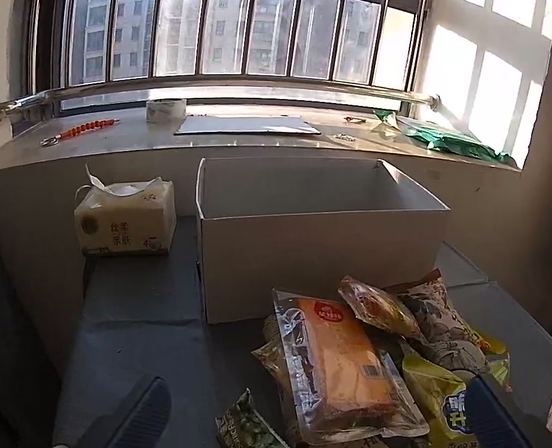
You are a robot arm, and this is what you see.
Prompt: How much farther than the point at <301, 421> is the point at <264, 70> from the camera?
1) 35.9 cm
2) 77.0 cm
Response: 2)

Prompt: I need the actual distance from the point at <476, 118> to the point at <264, 70>, not the on-screen one.
1) 61.5 cm
2) 9.4 cm
3) 32.9 cm
4) 17.6 cm
Response: 1)

Prompt: Looking at this photo, what's the depth of the point at <476, 118>?
1) 87.1 cm
2) 56.0 cm
Response: 1)

Prompt: Is the point at <333, 85> farther from the camera than the point at <373, 217>, or is it the other way around?
1) the point at <333, 85>
2) the point at <373, 217>
Response: 1)

Prompt: what's the real distance the point at <373, 217> to the point at <301, 421>
1) 67.6 cm
2) 39.1 cm
3) 22.7 cm
Response: 3)

Prompt: distance from camera to the point at <451, 272>?
1) 197.6 cm
2) 48.3 cm
3) 23.9 cm
4) 97.7 cm
Response: 2)

Prompt: depth of the point at <180, 106>
1) 407.2 cm
2) 135.5 cm
3) 234.9 cm
4) 78.2 cm
Response: 4)

Prompt: If I drew a straight line from the point at <451, 272> to the point at <333, 85>, how long would it be?
1) 35.9 cm
2) 18.4 cm
3) 69.8 cm
4) 9.5 cm
Response: 3)

